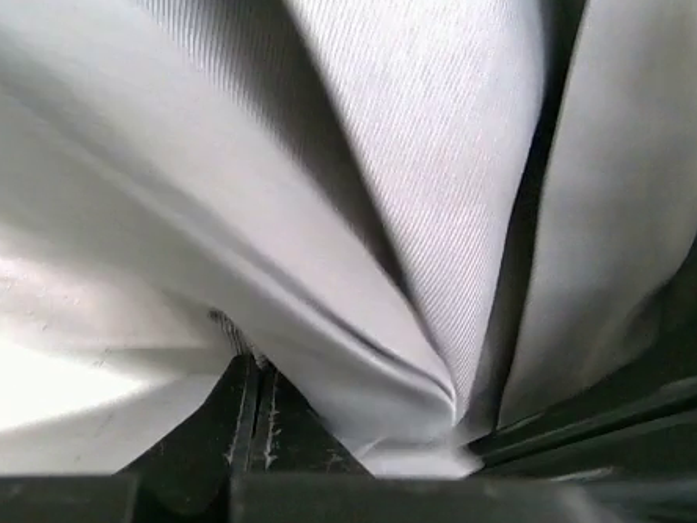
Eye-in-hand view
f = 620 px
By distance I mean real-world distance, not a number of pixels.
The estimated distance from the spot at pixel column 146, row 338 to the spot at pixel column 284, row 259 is 4.1 cm.
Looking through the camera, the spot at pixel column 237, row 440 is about 9.1 cm away.
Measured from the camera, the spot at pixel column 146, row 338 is 13.0 cm away.
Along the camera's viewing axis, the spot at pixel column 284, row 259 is 11.0 cm out.
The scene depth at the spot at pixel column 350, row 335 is 11.8 cm.
